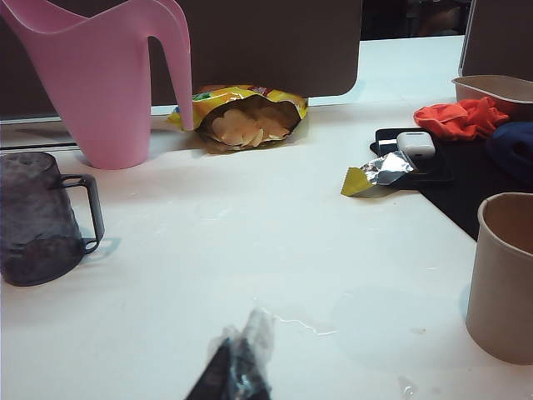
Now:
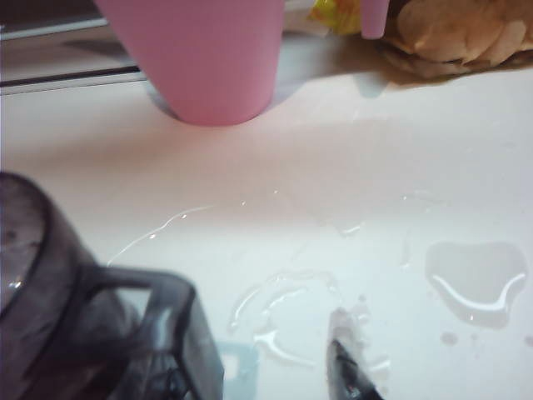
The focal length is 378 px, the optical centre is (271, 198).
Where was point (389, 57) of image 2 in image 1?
[210, 142]
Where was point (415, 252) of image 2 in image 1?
[194, 208]
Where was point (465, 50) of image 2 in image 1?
[243, 140]
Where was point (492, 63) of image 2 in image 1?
[253, 146]
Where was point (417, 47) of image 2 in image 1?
[222, 138]
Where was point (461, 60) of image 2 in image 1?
[241, 144]
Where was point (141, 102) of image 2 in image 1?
[70, 159]
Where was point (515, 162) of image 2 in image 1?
[246, 180]
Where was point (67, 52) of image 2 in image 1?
[18, 134]
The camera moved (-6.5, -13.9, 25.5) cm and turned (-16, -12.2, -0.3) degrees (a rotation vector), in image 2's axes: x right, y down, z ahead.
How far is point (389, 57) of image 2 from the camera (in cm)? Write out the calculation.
Match in image 1: (210, 142)
Lens distortion: small
Corrected for the turn = (210, 142) rotated by (16, 12.2, 0.3) degrees = (290, 27)
Disparity in x = 290 - 389 = -99 px
Pixels from centre = 290 - 271 = 19 px
Depth = (focal length * move right - pixels from centre * move ahead) / disparity = (378 * (-6.5) - 19 * 25.5) / (-99) = (-2457 - 484.5) / (-99) = -2941.5 / (-99) = 29.7 cm
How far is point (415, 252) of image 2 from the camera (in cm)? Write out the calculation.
Match in image 1: (194, 208)
Lens distortion: small
Corrected for the turn = (194, 208) rotated by (16, 12.2, 0.3) degrees = (275, 101)
Disparity in y = 101 - 252 = -151 px
Pixels from centre = 101 - 198 = -97 px
Depth = (focal length * move down - pixels from centre * move ahead) / disparity = (378 * (-13.9) - (-97) * 25.5) / (-151) = (-5254.2 - (-2473.5)) / (-151) = -2780.7 / (-151) = 18.4 cm
